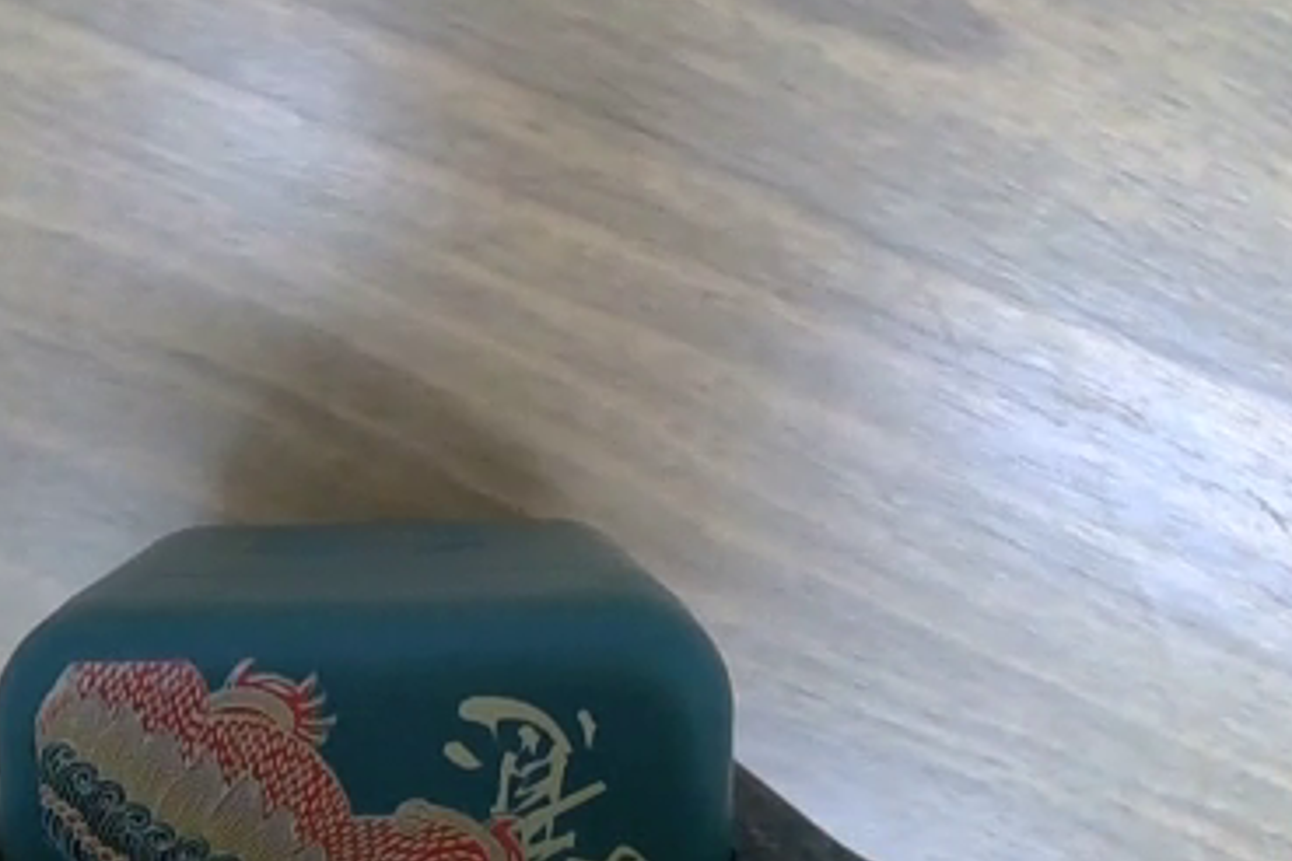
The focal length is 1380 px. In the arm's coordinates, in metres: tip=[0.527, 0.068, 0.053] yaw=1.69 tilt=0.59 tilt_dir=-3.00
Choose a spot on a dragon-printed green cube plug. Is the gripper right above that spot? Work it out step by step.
Dragon-printed green cube plug: pixel (369, 796)
Spot straight below the gripper: (390, 763)
Error right in the picture: about 0.001 m
Error up in the picture: about 0.018 m (as if seen from straight overhead; perspective puts the point's pixel below the landing spot)
Picture right, in the arm's axes = (cos(yaw), sin(yaw)) = (cos(1.69), sin(1.69)) = (-0.119, 0.993)
Picture up, in the arm's axes = (-sin(yaw), cos(yaw)) = (-0.993, -0.119)
Move = error right * picture right + error up * picture up = 0.001 * (-0.119, 0.993) + 0.018 * (-0.993, -0.119) = (-0.018, -0.001) m
New position = tip + move = (0.527, 0.068) + (-0.018, -0.001) = (0.509, 0.067) m
Length of the move = sqrt((-0.018)^2 + (-0.001)^2) = 0.018 m
Lined up (within 0.02 m)? 0.018 < 0.02, so yes
